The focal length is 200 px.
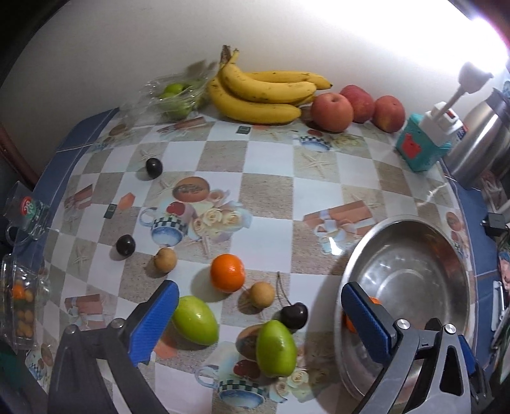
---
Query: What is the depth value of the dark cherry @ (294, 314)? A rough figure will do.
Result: 0.16 m
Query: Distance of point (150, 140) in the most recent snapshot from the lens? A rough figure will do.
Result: 0.29 m
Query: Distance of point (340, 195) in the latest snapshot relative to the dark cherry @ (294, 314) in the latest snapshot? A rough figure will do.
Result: 0.16 m
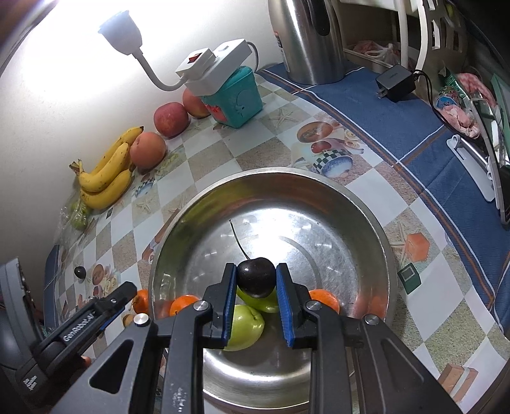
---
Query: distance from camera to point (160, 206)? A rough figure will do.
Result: 0.28 m
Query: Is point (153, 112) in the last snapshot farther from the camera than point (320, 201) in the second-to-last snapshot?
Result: Yep
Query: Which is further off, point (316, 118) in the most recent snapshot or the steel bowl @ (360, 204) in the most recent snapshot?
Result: Point (316, 118) in the most recent snapshot
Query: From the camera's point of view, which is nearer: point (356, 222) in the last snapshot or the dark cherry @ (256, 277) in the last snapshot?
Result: The dark cherry @ (256, 277) in the last snapshot
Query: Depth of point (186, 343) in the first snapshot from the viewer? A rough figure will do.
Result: 0.17 m
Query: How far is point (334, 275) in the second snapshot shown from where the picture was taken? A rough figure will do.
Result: 0.16 m
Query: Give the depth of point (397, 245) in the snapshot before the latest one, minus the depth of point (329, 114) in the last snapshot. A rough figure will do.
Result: -0.04 m
